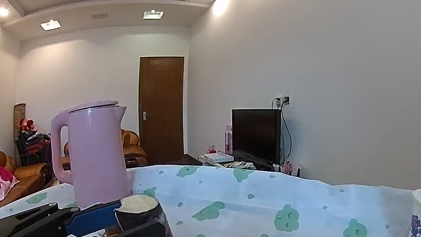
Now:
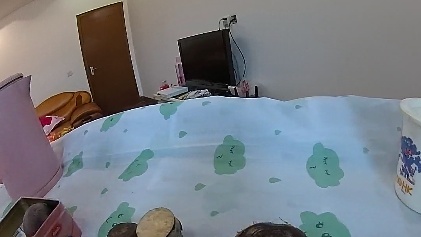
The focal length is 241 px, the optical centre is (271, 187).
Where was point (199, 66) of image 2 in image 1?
[247, 139]
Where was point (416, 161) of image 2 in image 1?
[420, 231]
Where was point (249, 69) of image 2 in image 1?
[294, 151]
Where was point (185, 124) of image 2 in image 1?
[253, 189]
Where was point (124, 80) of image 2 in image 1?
[172, 134]
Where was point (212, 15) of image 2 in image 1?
[266, 93]
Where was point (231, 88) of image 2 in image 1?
[275, 166]
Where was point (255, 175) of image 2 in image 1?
[305, 235]
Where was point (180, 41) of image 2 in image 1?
[234, 111]
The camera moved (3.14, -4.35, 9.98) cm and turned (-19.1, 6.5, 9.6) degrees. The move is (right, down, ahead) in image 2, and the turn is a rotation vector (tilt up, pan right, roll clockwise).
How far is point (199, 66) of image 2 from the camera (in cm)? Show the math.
Match in image 1: (247, 139)
Lens distortion: too large to triangulate
Depth: about 179.3 cm
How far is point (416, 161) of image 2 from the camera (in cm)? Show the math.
Match in image 1: (420, 231)
Lens distortion: too large to triangulate
Depth: about 18.8 cm
